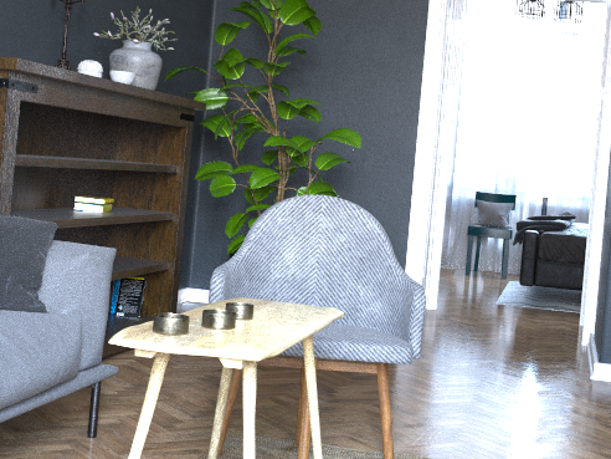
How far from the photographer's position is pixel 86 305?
3394mm

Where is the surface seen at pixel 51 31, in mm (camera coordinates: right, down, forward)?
(-1110, -866, 4855)

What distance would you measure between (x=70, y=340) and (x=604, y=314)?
2.99 metres

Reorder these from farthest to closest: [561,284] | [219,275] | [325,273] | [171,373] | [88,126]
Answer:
[561,284]
[88,126]
[171,373]
[325,273]
[219,275]

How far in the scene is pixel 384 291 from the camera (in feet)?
11.4

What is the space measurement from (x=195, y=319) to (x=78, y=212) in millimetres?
2543

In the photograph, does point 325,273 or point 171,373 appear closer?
point 325,273

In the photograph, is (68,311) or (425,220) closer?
(68,311)

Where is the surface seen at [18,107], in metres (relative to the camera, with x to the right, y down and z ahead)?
(-0.97, -0.41, 3.78)

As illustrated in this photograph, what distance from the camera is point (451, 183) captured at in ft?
36.4

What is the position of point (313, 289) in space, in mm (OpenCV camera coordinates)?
(27, 191, 3571)

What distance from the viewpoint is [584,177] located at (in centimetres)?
1075

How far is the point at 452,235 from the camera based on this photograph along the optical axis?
11.1m

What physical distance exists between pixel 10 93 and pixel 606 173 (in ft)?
12.4

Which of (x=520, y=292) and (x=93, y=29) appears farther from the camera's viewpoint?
(x=520, y=292)

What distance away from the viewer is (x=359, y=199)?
670 centimetres

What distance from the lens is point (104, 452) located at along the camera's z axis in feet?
11.0

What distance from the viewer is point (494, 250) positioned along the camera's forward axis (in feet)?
36.0

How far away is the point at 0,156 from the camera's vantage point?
372 cm

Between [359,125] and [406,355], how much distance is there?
11.8ft

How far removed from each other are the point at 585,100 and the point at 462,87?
1.23 metres

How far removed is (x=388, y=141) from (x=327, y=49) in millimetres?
681

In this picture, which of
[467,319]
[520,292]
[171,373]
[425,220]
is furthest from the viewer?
[520,292]
